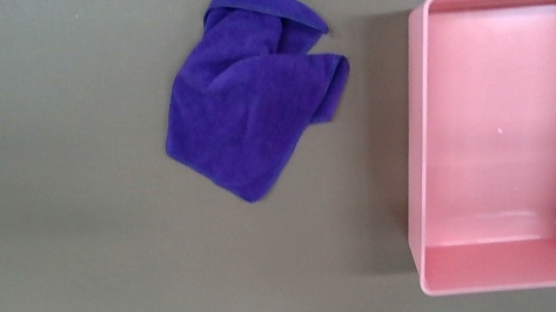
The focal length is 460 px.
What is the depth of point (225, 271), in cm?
61.7
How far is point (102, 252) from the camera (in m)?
0.606
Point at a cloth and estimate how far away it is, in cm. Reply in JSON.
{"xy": [249, 89], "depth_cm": 51.3}
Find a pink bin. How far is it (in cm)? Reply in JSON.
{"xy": [537, 83], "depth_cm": 54.0}
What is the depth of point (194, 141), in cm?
55.4
